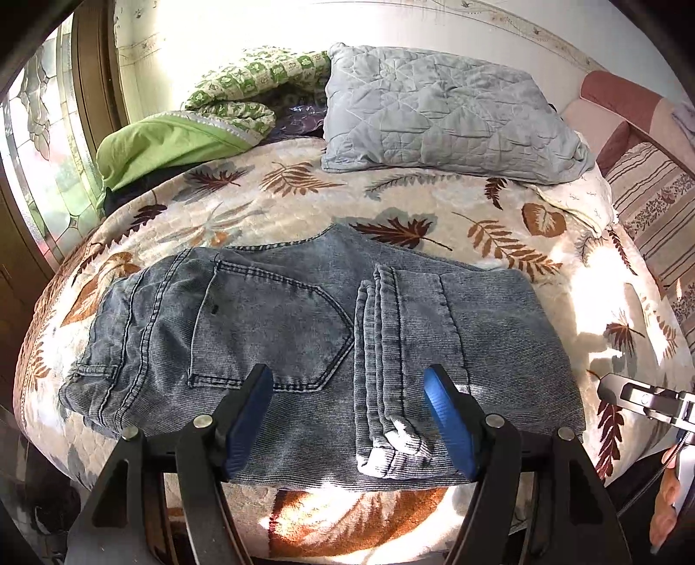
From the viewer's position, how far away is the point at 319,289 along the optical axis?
236 millimetres

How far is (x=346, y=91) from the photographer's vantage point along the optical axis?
431 millimetres

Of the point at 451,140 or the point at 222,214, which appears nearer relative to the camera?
the point at 222,214

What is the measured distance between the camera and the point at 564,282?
269 mm

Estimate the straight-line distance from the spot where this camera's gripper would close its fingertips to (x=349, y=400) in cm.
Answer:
5.6

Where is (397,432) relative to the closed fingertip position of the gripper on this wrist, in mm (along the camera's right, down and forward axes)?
(31, 45, 12)

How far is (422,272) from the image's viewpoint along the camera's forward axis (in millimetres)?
247

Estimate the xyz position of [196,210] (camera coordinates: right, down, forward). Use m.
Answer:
(-0.253, -0.151, 0.383)

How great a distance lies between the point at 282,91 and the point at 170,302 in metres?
0.669

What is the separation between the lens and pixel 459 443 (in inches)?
2.80

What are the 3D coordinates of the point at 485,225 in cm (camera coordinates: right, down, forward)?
(21.3, -11.3, 35.7)

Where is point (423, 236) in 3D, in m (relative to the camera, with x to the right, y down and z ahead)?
(0.099, -0.080, 0.326)

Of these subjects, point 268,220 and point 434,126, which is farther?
point 434,126

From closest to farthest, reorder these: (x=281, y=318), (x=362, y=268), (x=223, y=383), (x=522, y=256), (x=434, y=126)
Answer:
(x=223, y=383) → (x=281, y=318) → (x=362, y=268) → (x=522, y=256) → (x=434, y=126)

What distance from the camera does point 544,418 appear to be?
0.151 metres

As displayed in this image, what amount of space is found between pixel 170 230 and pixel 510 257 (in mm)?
504

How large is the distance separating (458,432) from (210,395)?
0.151 meters

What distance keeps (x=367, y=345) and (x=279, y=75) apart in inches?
24.19

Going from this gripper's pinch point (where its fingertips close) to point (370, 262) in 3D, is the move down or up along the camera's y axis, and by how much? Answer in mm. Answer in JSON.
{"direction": "up", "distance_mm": 70}

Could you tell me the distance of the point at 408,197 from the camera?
39.9 cm

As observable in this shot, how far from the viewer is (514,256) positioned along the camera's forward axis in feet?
1.023

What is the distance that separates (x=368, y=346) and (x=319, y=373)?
4.2cm

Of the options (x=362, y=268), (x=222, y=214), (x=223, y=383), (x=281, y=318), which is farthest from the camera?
(x=222, y=214)

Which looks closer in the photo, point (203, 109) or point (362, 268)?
point (362, 268)

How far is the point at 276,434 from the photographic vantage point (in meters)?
0.145

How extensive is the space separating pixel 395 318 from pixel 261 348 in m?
0.103

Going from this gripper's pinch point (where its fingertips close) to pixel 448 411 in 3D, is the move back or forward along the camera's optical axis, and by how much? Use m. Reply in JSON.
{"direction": "back", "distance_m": 0.046}
